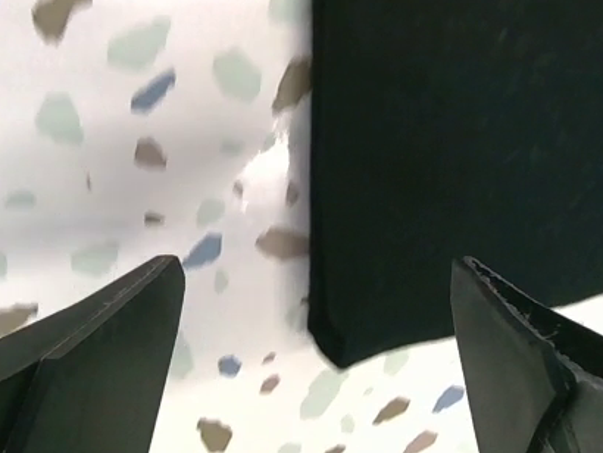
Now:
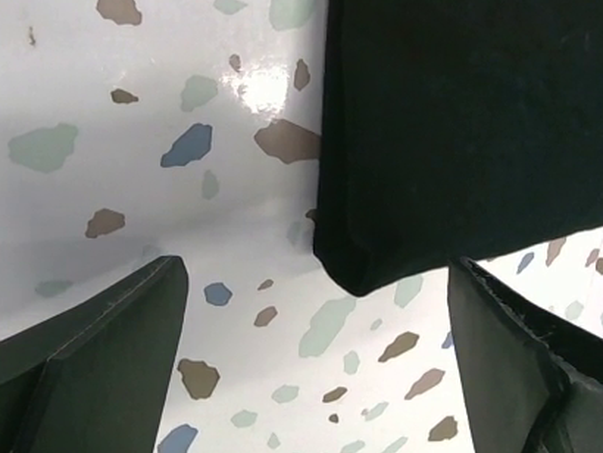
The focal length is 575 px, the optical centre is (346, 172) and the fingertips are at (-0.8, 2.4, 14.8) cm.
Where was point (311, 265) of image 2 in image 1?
[307, 341]
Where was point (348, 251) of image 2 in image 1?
[335, 331]
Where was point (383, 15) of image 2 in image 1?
[352, 147]
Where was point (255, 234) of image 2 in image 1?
[258, 318]
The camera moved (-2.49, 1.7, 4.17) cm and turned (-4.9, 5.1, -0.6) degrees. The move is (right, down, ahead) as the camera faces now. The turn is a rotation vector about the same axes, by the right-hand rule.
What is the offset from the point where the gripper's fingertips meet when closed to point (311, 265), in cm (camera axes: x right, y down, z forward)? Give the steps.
Same point in image 1: (307, 341)
Lens distortion: small
Corrected for the turn = (307, 341) rotated by (4.9, -5.1, 0.6) degrees = (255, 289)
Disparity in x = 255 - 311 = -56 px
Pixels from centre = 255 - 346 = -91 px
Depth = (focal length * move right - pixels from centre * move ahead) / disparity = (575 * (-2.49) - (-91) * 4.17) / (-56) = (-1431.75 - (-379.47)) / (-56) = -1052.28 / (-56) = 18.8 cm
Right of the camera = (x - centre x) * depth / focal length = (311 - 346) * 18.8 / 575 = -1.1 cm
Down from the camera = (y - centre y) * depth / focal length = (265 - 172) * 18.8 / 575 = 3.0 cm
From the fingertips = (right, down, depth) - fingertips = (-1.1, 3.0, 18.8) - (-0.8, 2.4, 14.8) = (-0.3, 0.6, 4.0) cm
Between the fingers? no
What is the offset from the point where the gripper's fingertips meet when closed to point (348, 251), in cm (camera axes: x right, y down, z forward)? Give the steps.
Same point in image 1: (335, 331)
Lens distortion: small
Corrected for the turn = (335, 331) rotated by (4.9, -5.1, 0.6) degrees = (283, 280)
Disparity in x = 283 - 348 = -65 px
Pixels from centre = 283 - 346 = -63 px
Depth = (focal length * move right - pixels from centre * move ahead) / disparity = (575 * (-2.49) - (-63) * 4.17) / (-65) = (-1431.75 - (-262.71)) / (-65) = -1169.04 / (-65) = 18.0 cm
Right of the camera = (x - centre x) * depth / focal length = (348 - 346) * 18.0 / 575 = 0.1 cm
Down from the camera = (y - centre y) * depth / focal length = (251 - 172) * 18.0 / 575 = 2.5 cm
From the fingertips = (right, down, depth) - fingertips = (0.1, 2.5, 18.0) - (-0.8, 2.4, 14.8) = (0.9, 0.1, 3.2) cm
Between the fingers? no
